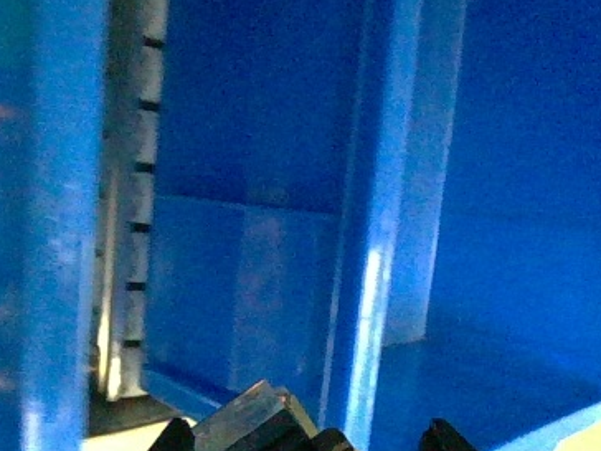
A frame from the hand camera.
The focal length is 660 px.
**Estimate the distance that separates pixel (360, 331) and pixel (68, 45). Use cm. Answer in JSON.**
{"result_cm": 15.4}

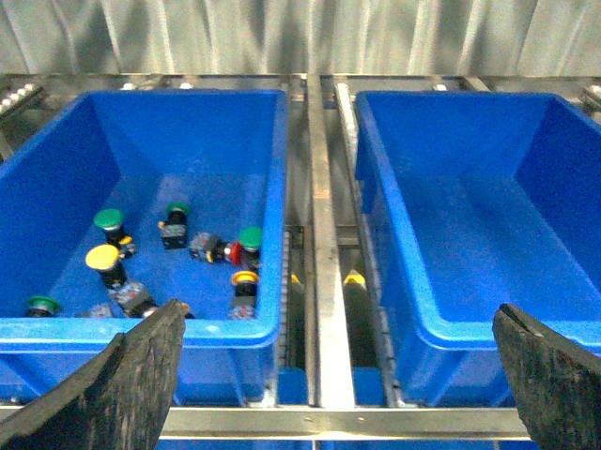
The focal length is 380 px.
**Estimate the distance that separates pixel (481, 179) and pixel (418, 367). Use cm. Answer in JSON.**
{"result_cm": 51.3}

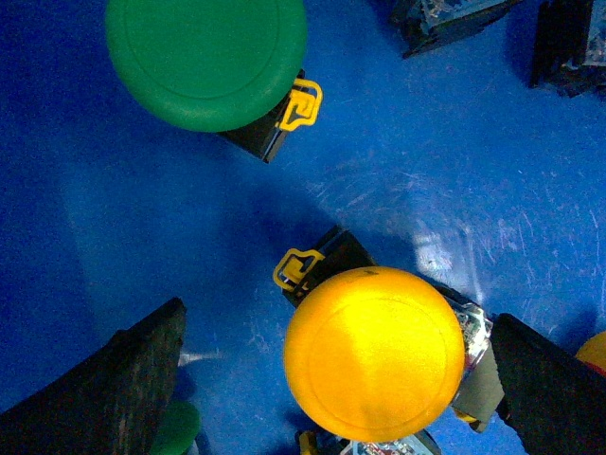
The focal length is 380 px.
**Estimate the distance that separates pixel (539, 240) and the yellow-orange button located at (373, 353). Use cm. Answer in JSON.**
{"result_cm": 10.9}

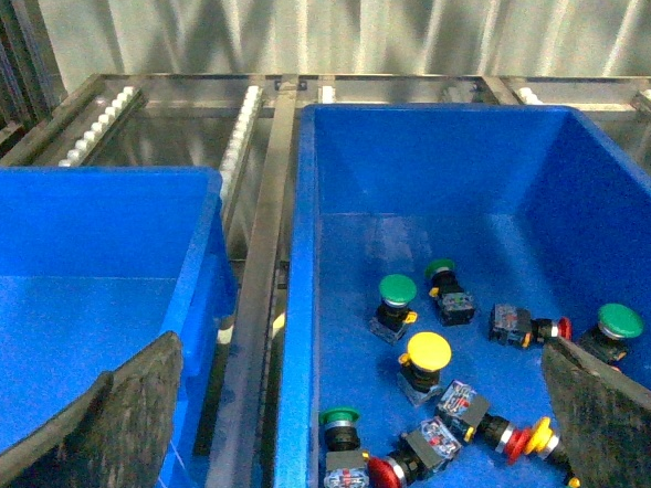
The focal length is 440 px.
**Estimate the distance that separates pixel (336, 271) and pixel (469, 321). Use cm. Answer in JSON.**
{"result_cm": 18.2}

